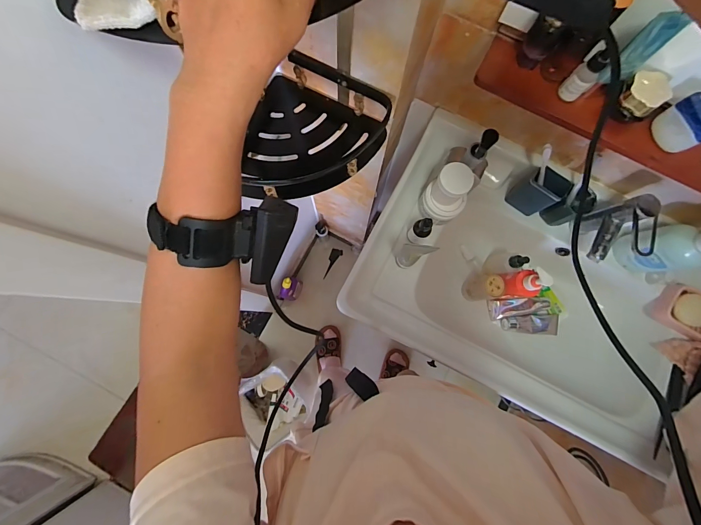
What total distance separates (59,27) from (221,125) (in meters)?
0.174

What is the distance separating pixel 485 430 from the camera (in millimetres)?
269

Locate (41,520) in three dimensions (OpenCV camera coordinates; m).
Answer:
(-0.972, 0.811, 1.047)

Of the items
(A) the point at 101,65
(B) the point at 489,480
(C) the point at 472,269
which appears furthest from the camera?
(C) the point at 472,269

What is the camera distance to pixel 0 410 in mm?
1324

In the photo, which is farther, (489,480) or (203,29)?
(489,480)

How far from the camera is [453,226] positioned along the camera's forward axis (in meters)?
0.820

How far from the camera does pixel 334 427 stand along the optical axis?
31.2 cm

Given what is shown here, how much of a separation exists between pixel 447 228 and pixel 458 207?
0.163 m

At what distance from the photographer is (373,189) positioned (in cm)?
85.5

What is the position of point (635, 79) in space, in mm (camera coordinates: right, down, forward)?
(367, -236, 429)

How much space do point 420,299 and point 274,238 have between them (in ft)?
2.059

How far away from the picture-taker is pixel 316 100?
56.7cm

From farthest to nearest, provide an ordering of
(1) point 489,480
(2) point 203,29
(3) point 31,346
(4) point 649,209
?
(3) point 31,346
(4) point 649,209
(1) point 489,480
(2) point 203,29

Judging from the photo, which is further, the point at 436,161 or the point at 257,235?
the point at 436,161

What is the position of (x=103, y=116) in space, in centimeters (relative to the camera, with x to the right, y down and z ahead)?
(-23.5, -13.9, 31.6)

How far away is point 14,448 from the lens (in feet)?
4.412

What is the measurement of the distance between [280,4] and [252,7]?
2.0cm

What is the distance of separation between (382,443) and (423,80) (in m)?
0.637

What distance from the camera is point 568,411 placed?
653mm

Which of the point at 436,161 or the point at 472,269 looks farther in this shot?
the point at 472,269

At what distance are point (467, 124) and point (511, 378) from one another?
53.8cm

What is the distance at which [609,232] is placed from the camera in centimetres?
62.8
